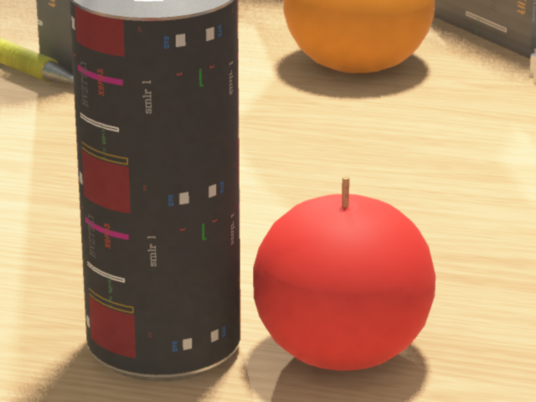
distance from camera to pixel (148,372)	23.7 inches
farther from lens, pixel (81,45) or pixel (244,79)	Pixel (244,79)
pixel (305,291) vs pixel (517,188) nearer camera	Pixel (305,291)
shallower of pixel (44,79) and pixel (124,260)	Pixel (124,260)
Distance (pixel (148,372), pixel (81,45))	4.4 inches
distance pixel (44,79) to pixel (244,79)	3.7 inches
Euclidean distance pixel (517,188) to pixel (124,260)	8.6 inches
